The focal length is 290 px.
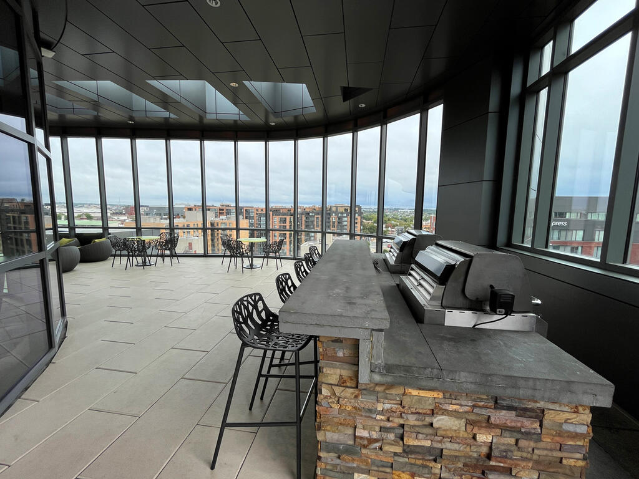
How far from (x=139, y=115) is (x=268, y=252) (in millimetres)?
4164

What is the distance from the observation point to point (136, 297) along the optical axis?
466cm

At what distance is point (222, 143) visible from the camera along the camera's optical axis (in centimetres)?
795

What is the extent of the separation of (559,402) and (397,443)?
699 mm

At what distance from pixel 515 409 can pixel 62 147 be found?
10514 millimetres

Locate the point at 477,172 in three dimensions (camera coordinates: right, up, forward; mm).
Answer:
(1968, 838, 3605)

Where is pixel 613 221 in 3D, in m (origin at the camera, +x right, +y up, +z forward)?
(2.18, 0.13, 2.15)

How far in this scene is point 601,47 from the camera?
2340 mm

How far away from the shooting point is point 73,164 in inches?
309

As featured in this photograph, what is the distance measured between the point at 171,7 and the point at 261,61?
1.23m

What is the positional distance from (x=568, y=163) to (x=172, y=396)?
399 centimetres

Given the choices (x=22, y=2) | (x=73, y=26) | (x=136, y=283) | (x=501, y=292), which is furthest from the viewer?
(x=136, y=283)

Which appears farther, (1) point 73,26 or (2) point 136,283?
(2) point 136,283

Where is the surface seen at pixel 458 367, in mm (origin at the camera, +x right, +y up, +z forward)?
(605, -554, 1253)

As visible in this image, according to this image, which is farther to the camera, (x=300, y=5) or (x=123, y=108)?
(x=123, y=108)

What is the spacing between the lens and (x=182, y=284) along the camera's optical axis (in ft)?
17.9

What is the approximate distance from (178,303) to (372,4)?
4.45 m

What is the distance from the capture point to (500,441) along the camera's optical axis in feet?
4.12

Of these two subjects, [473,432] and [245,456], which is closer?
[473,432]

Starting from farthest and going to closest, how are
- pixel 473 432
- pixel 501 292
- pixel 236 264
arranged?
pixel 236 264
pixel 501 292
pixel 473 432

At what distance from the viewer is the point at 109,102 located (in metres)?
5.72

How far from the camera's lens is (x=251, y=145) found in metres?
7.95

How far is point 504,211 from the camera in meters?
3.48
